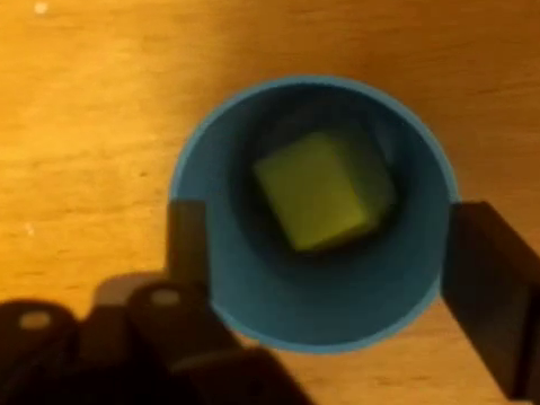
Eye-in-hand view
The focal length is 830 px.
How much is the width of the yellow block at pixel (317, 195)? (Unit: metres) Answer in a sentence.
The physical width of the yellow block at pixel (317, 195) comes out to 0.041 m.
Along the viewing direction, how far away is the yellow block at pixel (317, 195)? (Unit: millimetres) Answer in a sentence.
Measured from the camera, the yellow block at pixel (317, 195) is 280 mm away.
